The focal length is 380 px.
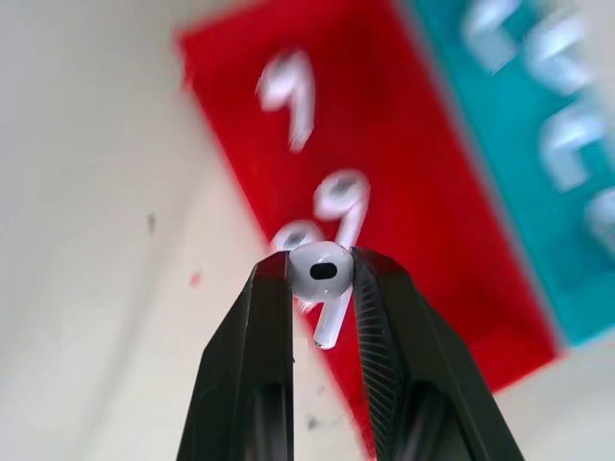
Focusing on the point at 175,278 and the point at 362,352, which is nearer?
the point at 362,352

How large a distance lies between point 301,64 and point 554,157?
12.3 cm

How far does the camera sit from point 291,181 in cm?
17.3

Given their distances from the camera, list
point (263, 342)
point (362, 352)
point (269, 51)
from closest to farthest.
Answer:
point (263, 342) < point (362, 352) < point (269, 51)

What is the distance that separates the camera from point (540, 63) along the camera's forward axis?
0.568 ft

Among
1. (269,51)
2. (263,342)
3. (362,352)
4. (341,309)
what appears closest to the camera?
(263,342)

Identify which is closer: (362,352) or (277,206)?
(362,352)

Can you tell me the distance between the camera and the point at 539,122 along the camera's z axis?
0.173 metres

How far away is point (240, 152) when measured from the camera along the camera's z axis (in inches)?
6.79

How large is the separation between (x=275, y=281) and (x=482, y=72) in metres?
0.152

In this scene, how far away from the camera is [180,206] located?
0.174m

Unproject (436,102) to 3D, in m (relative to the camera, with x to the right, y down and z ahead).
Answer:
(0.059, -0.055, 0.164)

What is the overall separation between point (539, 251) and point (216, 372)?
16.2 cm

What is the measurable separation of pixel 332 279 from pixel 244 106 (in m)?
0.106

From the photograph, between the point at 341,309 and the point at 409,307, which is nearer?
the point at 409,307

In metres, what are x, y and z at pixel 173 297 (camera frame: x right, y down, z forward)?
(-0.059, 0.032, 0.175)

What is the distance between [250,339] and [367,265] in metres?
0.033

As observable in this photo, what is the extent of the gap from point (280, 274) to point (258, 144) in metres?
0.103

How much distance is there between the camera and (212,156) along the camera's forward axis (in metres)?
0.173

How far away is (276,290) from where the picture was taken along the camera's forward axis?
0.076m

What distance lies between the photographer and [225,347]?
68 millimetres

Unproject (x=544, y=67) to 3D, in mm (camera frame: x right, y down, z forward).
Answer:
(112, -75, 173)

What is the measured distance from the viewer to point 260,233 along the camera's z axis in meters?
0.175
